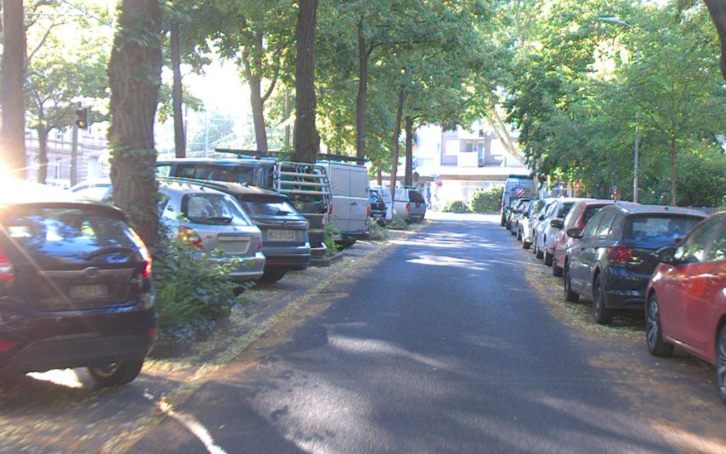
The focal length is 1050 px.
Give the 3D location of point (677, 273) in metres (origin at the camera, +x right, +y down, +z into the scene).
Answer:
(2.95, 0.42, 9.69)

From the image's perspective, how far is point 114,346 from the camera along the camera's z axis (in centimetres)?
743

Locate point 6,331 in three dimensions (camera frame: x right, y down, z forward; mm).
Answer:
(-2270, 634, 6908)

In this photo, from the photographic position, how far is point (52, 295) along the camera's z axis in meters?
7.13

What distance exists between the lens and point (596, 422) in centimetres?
697

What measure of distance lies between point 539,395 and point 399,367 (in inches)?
64.7

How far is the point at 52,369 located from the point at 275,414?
1488mm

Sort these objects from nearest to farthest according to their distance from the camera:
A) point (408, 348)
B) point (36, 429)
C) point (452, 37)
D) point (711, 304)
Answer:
point (36, 429) < point (711, 304) < point (408, 348) < point (452, 37)

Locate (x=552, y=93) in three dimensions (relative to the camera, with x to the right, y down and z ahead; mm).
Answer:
(9363, -6261, 51202)

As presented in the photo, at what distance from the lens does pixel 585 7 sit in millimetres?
52030

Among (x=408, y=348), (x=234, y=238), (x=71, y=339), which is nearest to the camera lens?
(x=71, y=339)

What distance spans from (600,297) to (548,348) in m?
2.72

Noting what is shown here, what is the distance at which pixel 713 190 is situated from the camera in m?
40.5

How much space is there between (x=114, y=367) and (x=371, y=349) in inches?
114

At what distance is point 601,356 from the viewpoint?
10.0 m

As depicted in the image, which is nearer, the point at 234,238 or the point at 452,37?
the point at 234,238

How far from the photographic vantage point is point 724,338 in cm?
824

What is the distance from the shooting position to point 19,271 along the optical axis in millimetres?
7019

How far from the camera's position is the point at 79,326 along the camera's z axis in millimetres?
7231

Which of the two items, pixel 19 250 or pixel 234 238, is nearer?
pixel 19 250

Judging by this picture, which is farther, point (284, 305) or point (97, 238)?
point (284, 305)

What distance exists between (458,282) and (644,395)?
996 centimetres

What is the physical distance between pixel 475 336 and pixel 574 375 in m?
2.52
